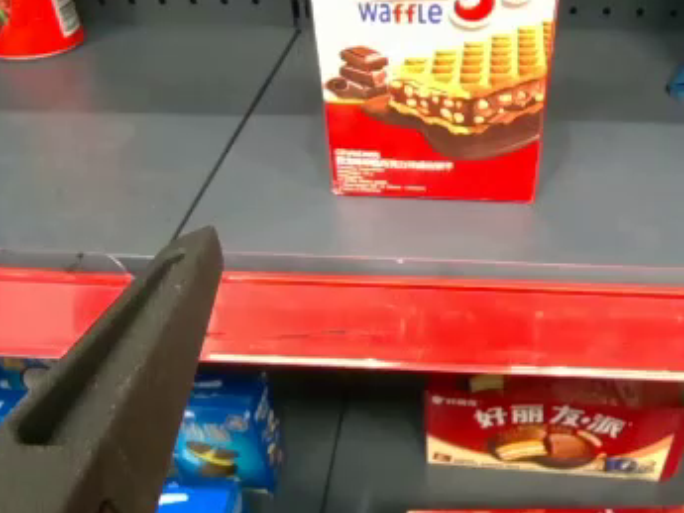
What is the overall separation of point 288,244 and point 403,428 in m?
0.41

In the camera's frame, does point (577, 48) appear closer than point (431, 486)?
Yes

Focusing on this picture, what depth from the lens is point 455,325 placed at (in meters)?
0.27

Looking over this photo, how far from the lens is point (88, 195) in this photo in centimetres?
35.5

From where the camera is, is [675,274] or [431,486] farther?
[431,486]

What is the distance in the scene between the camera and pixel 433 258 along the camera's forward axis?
27.4 centimetres

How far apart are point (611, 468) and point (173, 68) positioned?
51.5 cm

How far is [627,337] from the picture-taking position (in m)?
0.25

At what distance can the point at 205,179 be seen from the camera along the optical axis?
0.36 metres

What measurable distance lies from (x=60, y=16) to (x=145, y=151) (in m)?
0.18

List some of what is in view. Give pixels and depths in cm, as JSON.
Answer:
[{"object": "wafer box", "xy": [437, 48], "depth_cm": 26.5}]

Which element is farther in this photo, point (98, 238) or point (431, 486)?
point (431, 486)

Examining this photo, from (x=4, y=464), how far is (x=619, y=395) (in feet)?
1.80

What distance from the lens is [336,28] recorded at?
272 millimetres

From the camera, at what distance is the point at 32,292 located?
30.7cm

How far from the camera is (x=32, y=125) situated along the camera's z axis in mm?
424

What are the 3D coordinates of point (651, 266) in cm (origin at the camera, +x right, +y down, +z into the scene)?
(12.8, 0.4, 25.5)

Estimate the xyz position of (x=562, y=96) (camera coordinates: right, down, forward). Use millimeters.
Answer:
(135, -98, 385)
